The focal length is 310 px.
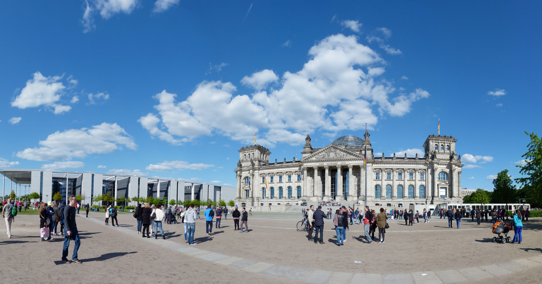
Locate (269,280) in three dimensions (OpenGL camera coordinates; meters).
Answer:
(-0.05, -3.89, -8.81)

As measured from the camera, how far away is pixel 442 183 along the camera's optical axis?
257 feet

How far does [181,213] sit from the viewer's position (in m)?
32.5

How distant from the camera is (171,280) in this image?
28.0 ft

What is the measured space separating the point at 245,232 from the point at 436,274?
14.9 meters

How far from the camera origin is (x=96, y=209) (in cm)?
6694

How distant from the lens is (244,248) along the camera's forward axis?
48.0 feet

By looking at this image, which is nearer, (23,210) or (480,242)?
(480,242)

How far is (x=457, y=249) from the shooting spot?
14742 millimetres

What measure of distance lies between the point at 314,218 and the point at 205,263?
7.49m

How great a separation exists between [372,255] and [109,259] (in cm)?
1003

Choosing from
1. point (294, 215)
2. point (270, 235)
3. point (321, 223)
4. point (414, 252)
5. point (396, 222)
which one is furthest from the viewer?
point (294, 215)

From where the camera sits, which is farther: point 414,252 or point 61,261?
point 414,252

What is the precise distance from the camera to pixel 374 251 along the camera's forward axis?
14242 millimetres

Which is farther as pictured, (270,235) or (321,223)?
(270,235)

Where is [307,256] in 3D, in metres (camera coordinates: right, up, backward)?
(1.50, -4.65, -12.79)

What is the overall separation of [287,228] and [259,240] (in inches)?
371

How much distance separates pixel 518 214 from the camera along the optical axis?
16.6 m

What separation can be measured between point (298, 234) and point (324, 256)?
848cm

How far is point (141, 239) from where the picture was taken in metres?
17.0

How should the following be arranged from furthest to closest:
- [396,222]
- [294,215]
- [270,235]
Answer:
[294,215] → [396,222] → [270,235]

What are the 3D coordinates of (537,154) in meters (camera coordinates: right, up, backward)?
(26.15, -1.25, -30.86)

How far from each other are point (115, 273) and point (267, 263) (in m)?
4.83
